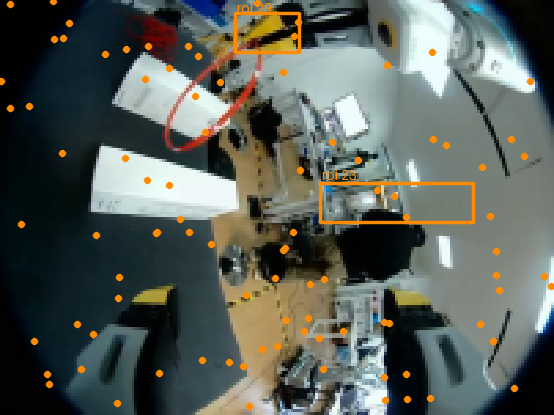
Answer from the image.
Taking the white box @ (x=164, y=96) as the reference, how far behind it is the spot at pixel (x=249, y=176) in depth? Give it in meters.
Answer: It's 1.8 metres deeper.
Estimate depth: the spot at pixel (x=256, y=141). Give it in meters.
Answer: Maybe 2.3 metres.
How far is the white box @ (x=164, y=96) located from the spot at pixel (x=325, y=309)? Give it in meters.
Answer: Estimated: 4.1 metres.
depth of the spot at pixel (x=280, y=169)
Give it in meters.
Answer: Close to 2.4 metres.
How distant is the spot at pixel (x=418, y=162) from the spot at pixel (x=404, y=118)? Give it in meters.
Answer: Estimated: 1.0 metres.
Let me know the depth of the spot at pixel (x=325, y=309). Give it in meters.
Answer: 3.4 metres.
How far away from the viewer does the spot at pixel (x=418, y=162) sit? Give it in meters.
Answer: Around 3.1 metres.
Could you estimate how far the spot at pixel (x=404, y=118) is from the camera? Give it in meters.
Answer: Its depth is about 3.0 metres.
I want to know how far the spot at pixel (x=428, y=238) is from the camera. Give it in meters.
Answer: 3.3 metres or so.
